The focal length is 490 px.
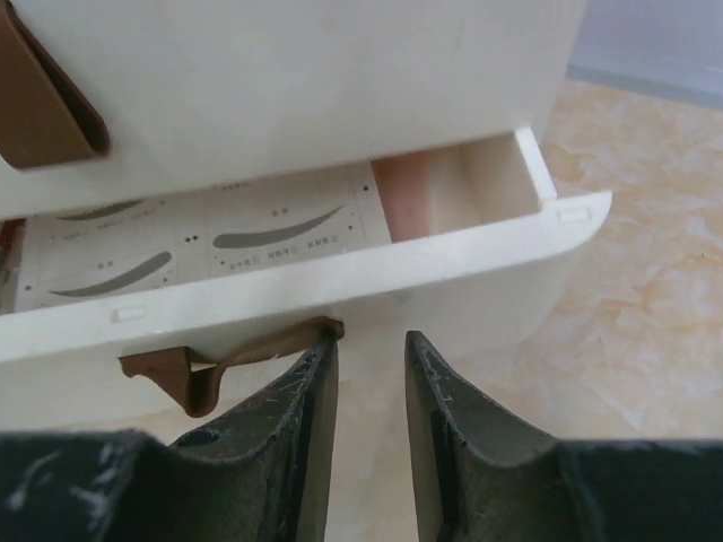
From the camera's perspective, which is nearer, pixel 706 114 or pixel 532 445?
pixel 532 445

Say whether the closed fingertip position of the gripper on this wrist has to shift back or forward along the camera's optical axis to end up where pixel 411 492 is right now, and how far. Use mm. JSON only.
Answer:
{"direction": "forward", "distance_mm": 93}

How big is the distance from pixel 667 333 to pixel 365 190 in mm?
184

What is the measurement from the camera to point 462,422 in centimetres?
8.1

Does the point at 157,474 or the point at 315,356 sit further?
the point at 315,356

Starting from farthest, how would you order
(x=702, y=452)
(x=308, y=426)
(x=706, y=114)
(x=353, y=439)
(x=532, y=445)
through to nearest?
(x=706, y=114) → (x=353, y=439) → (x=308, y=426) → (x=532, y=445) → (x=702, y=452)

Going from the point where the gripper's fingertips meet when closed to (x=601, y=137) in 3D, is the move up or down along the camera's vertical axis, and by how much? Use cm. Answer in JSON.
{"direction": "up", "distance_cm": 11.3}

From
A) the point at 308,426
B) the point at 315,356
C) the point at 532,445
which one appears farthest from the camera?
the point at 315,356

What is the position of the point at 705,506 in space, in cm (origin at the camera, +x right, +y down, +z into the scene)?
(2.2, 1.5, 3.0)

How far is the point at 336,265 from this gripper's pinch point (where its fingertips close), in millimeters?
26

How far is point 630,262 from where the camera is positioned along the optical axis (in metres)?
0.281

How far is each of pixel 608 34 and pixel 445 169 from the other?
0.217 metres

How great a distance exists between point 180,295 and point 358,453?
0.146m

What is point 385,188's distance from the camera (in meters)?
0.240

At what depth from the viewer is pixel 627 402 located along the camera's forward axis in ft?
0.810

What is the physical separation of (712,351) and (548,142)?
0.164 metres

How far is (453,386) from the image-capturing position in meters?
0.100

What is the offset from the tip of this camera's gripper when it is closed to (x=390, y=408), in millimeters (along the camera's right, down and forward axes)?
(13, 52, 113)

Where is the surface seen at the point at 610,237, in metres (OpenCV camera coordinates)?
(0.152, -0.020, 0.291)

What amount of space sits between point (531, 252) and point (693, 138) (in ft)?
0.828

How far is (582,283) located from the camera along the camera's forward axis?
0.279m

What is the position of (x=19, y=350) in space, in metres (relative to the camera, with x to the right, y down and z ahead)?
(-0.098, 0.023, 0.144)

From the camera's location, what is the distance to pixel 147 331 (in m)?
0.145

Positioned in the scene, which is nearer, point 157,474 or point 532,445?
point 157,474

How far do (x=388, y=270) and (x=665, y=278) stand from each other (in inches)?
8.21

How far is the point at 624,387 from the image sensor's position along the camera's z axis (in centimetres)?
25.1

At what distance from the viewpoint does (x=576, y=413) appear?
248mm
